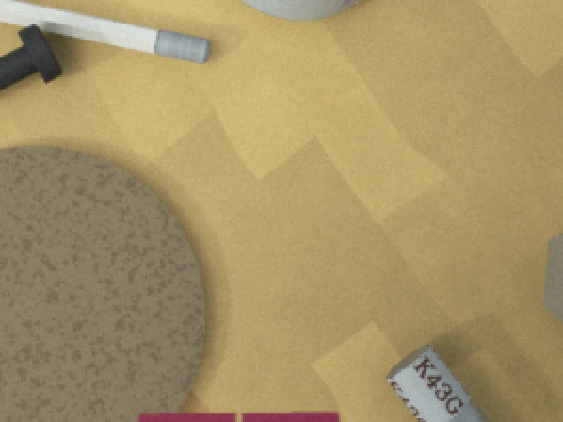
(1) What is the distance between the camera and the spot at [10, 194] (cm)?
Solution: roughly 22.2cm
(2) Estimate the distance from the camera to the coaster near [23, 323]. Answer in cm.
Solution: roughly 21.7cm
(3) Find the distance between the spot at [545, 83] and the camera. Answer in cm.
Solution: roughly 24.8cm
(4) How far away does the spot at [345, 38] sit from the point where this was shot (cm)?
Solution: roughly 24.3cm
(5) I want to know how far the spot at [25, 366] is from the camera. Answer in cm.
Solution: roughly 21.6cm
